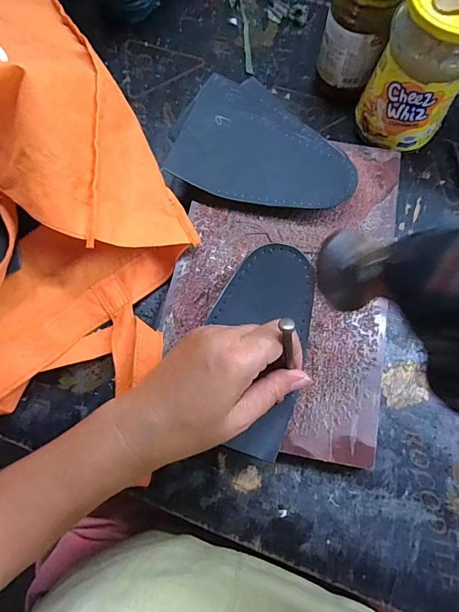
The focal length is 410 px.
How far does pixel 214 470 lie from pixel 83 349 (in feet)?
0.478

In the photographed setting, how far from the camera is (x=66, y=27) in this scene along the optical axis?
332mm

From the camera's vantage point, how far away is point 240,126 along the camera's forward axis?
0.378 meters

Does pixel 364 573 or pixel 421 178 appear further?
pixel 421 178

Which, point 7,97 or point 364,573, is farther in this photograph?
point 364,573

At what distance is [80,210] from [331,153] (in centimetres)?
22.2

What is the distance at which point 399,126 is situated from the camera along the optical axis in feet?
1.218

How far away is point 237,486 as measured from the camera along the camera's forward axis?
0.315 meters

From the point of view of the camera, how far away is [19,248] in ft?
1.074

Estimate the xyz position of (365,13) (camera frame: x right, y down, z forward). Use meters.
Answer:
(0.117, -0.252, 0.353)

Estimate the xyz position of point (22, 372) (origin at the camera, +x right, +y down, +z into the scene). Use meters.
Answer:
(-0.161, 0.052, 0.318)

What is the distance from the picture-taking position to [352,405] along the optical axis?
1.035ft

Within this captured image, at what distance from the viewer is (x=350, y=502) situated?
1.025 ft

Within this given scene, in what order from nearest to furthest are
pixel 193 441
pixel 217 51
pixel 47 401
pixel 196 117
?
pixel 193 441
pixel 47 401
pixel 196 117
pixel 217 51

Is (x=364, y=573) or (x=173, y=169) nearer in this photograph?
(x=364, y=573)

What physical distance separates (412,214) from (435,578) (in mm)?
301

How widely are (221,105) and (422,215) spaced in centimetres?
21.7

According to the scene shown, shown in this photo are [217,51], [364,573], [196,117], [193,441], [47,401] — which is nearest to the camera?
[193,441]

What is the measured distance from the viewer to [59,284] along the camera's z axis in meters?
0.332

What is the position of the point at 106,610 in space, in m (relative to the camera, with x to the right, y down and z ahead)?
(-0.066, 0.162, 0.218)

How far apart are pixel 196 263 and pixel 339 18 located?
25.1cm

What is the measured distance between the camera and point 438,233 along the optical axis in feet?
1.269

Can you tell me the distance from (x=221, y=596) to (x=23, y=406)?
20.5cm
